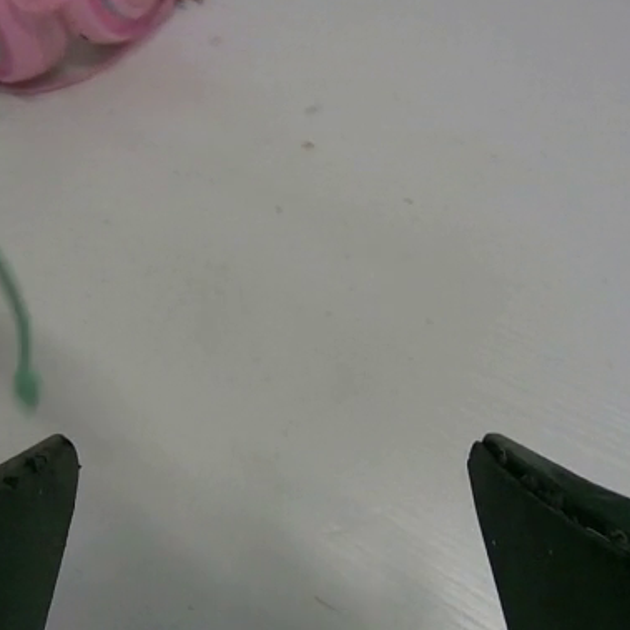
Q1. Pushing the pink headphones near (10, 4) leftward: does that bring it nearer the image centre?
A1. no

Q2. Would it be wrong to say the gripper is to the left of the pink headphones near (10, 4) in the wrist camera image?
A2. yes

